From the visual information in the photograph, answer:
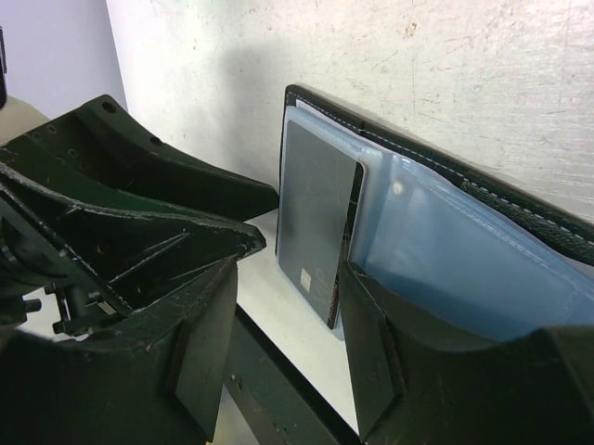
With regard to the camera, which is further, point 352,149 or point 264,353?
point 264,353

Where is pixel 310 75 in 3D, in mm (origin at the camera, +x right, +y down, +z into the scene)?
(7, -64, 160)

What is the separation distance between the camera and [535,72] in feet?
0.28

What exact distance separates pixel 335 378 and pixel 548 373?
0.18 metres

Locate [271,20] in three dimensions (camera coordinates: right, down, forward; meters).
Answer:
(-0.012, -0.098, 0.178)

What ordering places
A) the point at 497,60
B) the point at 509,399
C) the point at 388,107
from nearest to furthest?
the point at 509,399 → the point at 497,60 → the point at 388,107

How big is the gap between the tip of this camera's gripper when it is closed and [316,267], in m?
0.03

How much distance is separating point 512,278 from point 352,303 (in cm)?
4.7

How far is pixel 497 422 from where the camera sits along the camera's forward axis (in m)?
0.04

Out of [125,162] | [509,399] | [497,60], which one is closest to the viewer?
[509,399]

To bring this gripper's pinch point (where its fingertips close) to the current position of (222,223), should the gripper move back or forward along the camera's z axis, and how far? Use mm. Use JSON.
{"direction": "forward", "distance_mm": 23}

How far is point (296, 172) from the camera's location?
16.7cm

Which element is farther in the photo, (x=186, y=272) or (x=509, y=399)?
(x=186, y=272)

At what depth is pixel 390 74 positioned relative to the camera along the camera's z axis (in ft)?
0.40

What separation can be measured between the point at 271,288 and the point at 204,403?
0.524 ft

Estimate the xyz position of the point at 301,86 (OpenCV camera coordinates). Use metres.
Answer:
(0.003, -0.062, 0.168)

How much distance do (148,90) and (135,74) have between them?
0.08 m

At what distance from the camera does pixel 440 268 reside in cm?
11.2

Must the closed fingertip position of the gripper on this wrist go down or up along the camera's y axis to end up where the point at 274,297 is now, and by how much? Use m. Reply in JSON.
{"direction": "down", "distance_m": 0.034}

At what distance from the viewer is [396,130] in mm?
125

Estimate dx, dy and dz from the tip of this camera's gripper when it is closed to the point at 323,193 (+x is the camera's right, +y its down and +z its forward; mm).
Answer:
(15, -30, 2)

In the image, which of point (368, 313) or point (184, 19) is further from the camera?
point (184, 19)

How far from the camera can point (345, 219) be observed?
14.2 cm

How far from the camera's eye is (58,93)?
616 mm

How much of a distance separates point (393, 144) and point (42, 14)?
0.70 m

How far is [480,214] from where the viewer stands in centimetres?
9.8
